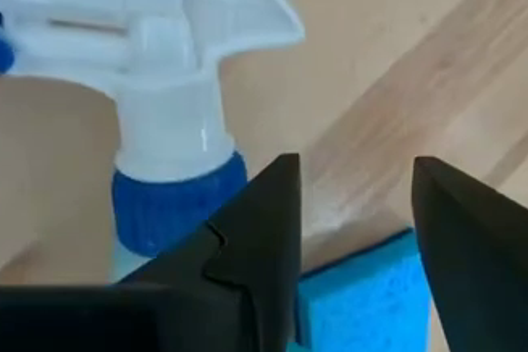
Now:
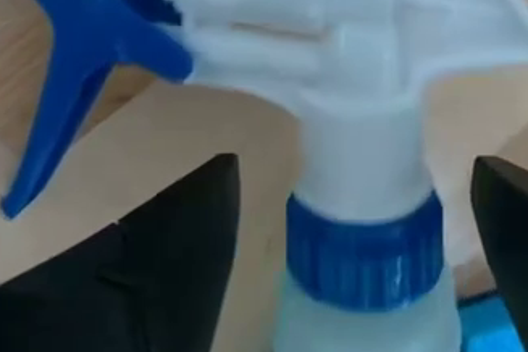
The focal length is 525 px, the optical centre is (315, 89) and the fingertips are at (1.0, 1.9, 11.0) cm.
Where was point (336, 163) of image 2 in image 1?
[151, 136]
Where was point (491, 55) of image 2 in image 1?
[262, 38]
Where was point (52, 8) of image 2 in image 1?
out of view
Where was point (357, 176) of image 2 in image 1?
[167, 141]
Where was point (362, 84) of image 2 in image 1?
[164, 65]
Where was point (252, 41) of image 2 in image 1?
[68, 35]
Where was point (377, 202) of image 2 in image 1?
[186, 163]
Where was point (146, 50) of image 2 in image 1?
out of view
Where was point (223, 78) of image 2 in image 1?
[45, 69]
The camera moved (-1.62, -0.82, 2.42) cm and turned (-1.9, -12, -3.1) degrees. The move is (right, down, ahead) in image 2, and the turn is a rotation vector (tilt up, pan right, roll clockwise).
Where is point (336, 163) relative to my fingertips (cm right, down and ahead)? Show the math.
Match in image 1: (151, 136)
Lens distortion: small
Without the rotation = (151, 136) rotated by (1.9, 12, 3.1) degrees = (264, 111)
Shift in x = 264 - 336 = -72 px
Pixels from centre = 264 - 315 = -51 px
Depth = (focal length × move right - pixels from centre × move ahead) / shift = (525 × (-1.62) - (-51) × 2.42) / (-72) = (-850.5 - (-123.42)) / (-72) = -727.08 / (-72) = 10.1 cm
Right of the camera = (x - centre x) × depth / focal length = (336 - 315) × 10.1 / 525 = 0.4 cm
Down from the camera = (y - centre y) × depth / focal length = (163 - 89) × 10.1 / 525 = 1.4 cm
Offset = (right, down, depth) - fingertips = (0.4, 1.4, 10.1) - (1.0, 1.9, 11.0) = (-0.6, -0.5, -0.9) cm
Would closing now pinch that exact spot? yes
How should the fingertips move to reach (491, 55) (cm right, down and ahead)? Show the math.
Match in image 1: (262, 38)
Lens distortion: small
Without the rotation = (262, 38) rotated by (1.9, 12, 3.1) degrees = (376, 20)
Shift in x = 376 - 491 = -115 px
Pixels from centre = 376 - 315 = 61 px
Depth = (focal length × move right - pixels from centre × move ahead) / shift = (525 × (-1.62) - 61 × 2.42) / (-115) = (-850.5 - 147.62) / (-115) = -998.12 / (-115) = 8.7 cm
Right of the camera = (x - centre x) × depth / focal length = (491 - 315) × 8.7 / 525 = 2.9 cm
Down from the camera = (y - centre y) × depth / focal length = (55 - 89) × 8.7 / 525 = -0.6 cm
Offset = (right, down, depth) - fingertips = (2.9, -0.6, 8.7) - (1.0, 1.9, 11.0) = (1.9, -2.5, -2.3) cm
Would closing now pinch that exact spot? no
